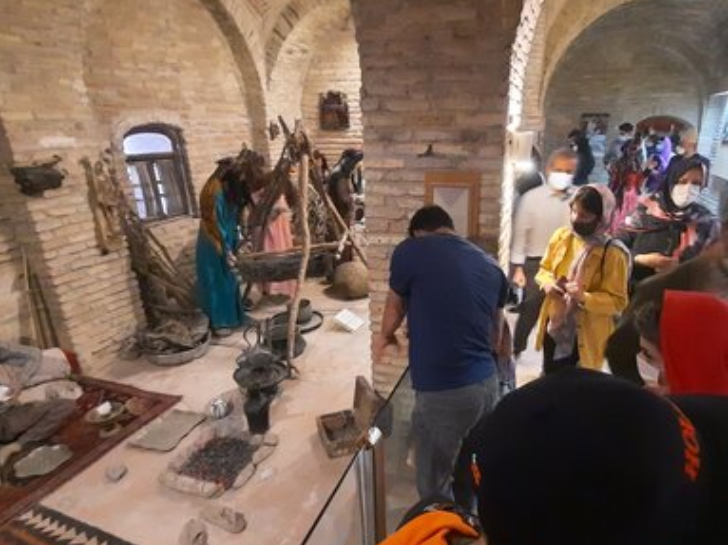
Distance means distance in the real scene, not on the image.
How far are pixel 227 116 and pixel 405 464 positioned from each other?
273 inches

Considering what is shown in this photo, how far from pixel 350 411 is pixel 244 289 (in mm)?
3685

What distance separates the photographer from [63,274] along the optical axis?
5.61 metres

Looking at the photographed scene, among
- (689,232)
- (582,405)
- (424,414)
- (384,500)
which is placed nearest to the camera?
(582,405)

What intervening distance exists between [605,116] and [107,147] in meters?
14.2

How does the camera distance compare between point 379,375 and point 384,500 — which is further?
point 379,375

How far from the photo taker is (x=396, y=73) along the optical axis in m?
3.77

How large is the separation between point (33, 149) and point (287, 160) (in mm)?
2579

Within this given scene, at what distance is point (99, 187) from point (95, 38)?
1813 millimetres

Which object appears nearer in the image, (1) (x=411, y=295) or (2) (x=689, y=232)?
(1) (x=411, y=295)

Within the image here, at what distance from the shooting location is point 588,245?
3.36m

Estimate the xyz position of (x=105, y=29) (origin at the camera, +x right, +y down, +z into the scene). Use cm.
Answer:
(-301, -280, 647)

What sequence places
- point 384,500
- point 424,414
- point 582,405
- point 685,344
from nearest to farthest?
point 582,405 < point 685,344 < point 384,500 < point 424,414

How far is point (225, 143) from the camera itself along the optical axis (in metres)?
8.27

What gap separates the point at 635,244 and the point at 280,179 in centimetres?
350

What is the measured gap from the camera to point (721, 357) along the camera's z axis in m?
1.31

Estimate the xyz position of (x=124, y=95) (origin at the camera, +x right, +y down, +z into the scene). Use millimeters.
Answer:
(-2979, -2153, 6776)

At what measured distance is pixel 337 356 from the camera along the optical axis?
19.1 ft

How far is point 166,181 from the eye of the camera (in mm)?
7597

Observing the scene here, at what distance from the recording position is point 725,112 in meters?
10.9

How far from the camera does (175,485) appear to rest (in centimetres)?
364

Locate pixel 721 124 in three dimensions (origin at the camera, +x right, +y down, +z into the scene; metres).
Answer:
(8.43, -3.41, 11.23)
